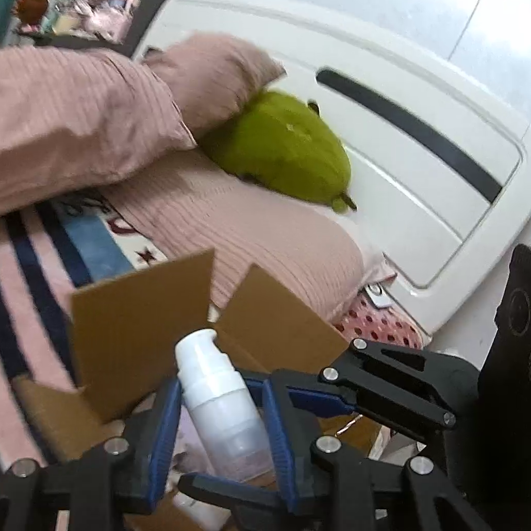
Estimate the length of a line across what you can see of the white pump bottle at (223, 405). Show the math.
Actual size ≈ 2.4 cm
Opposite edges: (190, 417), (250, 396)
Size in the image = √((250 − 190)² + (417 − 396)²) = 64 px
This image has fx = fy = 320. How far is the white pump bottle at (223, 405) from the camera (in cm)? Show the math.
Distance from the camera = focal length × actual size / size in the image = 320 × 2.4 / 64 = 12.0 cm
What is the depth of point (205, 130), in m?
0.555
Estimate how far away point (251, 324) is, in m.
0.267
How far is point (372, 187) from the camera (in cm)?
64.0
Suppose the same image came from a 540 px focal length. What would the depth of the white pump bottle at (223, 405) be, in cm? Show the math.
Distance from the camera = focal length × actual size / size in the image = 540 × 2.4 / 64 = 20.2 cm
